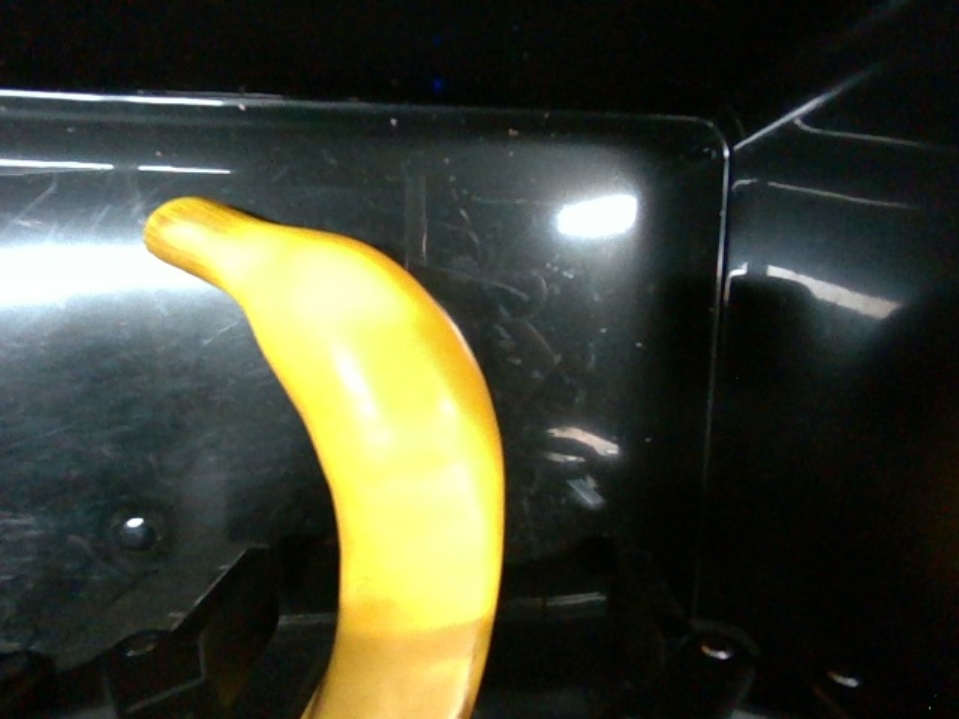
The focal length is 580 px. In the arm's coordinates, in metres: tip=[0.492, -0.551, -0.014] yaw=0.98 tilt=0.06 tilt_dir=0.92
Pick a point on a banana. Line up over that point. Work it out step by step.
Banana: pixel (378, 370)
Where the gripper would land: (447, 585)
Error right in the picture ~ -0.011 m
Error up in the picture ~ 0.066 m
Picture right, in the arm's axes = (cos(yaw), sin(yaw)) = (cos(0.98), sin(0.98)) = (0.557, 0.830)
Picture up, in the arm's axes = (-sin(yaw), cos(yaw)) = (-0.830, 0.557)
Move = error right * picture right + error up * picture up = -0.011 * (0.557, 0.830) + 0.066 * (-0.830, 0.557) = (-0.061, 0.028) m
Goal = tip + move = (0.492, -0.551) + (-0.061, 0.028) = (0.431, -0.523) m
Distance to move = sqrt((-0.061)**2 + 0.028**2) = 0.067 m
Lined up to begin with (within 0.02 m)? 0.067 >= 0.02, so no
